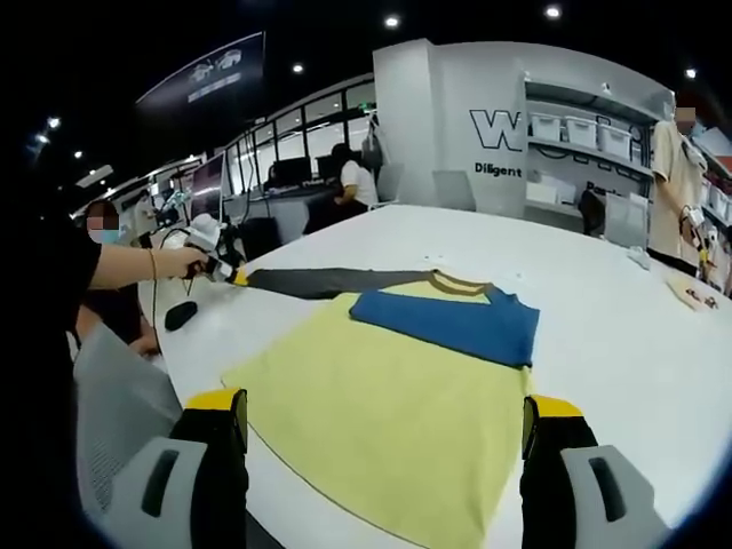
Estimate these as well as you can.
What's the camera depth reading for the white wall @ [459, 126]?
~2101 millimeters.
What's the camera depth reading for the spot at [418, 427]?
~218 millimeters.
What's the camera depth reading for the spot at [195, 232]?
~378 millimeters.
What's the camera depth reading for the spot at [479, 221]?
~880 millimeters.
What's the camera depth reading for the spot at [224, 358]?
~316 millimeters.
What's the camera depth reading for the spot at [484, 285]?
~444 millimeters.
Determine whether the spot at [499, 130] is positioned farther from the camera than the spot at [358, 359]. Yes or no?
Yes.
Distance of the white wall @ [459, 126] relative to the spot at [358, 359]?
~2721 millimeters.
